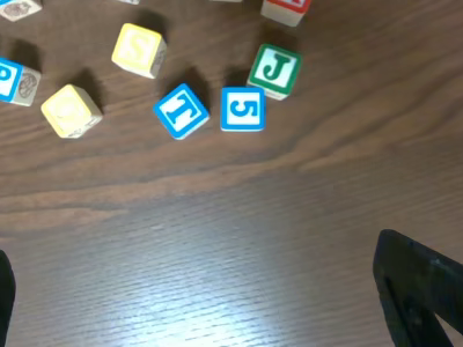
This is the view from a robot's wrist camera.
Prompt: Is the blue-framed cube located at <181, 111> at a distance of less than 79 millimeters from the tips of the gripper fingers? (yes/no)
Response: no

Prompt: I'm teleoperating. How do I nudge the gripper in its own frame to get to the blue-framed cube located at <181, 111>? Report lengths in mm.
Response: left: 1 millimeter, down: 24 millimeters, forward: 181 millimeters

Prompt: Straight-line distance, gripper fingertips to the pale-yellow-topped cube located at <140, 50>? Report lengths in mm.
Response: approx 207 millimeters

